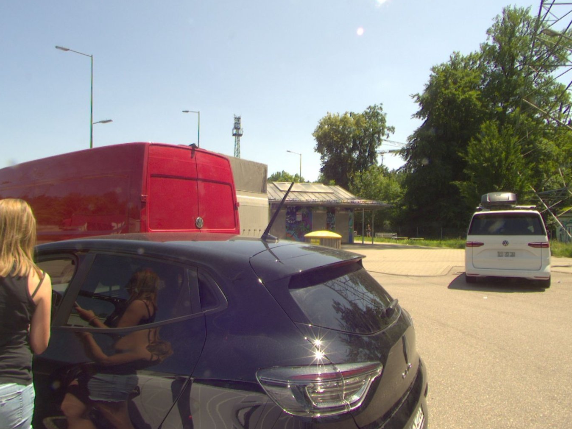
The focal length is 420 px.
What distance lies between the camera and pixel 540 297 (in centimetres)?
907

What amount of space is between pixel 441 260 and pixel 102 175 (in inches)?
628

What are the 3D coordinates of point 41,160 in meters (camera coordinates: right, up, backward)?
(-3.78, 0.80, -6.29)

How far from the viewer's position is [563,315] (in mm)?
7207

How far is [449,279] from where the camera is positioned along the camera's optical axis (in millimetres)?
12207

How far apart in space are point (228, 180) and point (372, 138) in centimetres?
6065

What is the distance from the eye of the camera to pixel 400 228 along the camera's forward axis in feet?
203

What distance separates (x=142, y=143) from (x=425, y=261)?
599 inches

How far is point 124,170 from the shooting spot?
5053 millimetres

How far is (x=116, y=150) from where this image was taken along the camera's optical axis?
5.22m

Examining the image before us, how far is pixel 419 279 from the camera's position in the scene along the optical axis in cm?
1208

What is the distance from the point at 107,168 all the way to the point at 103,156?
0.72ft

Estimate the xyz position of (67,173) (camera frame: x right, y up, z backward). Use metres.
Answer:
(-3.09, 0.56, -5.76)

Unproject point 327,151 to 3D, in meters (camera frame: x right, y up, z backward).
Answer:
(6.15, 9.04, -63.38)

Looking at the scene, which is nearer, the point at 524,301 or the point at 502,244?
the point at 524,301

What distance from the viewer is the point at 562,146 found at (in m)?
60.8

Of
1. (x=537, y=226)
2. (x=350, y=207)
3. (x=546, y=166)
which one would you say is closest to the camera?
(x=537, y=226)

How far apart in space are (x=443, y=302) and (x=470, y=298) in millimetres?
914

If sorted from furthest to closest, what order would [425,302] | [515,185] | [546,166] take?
[546,166] > [515,185] > [425,302]

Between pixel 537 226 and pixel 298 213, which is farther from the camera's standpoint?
pixel 298 213

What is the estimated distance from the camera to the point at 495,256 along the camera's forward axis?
33.7 ft

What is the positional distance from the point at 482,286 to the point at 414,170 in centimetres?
4783

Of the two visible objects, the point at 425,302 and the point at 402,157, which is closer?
the point at 425,302
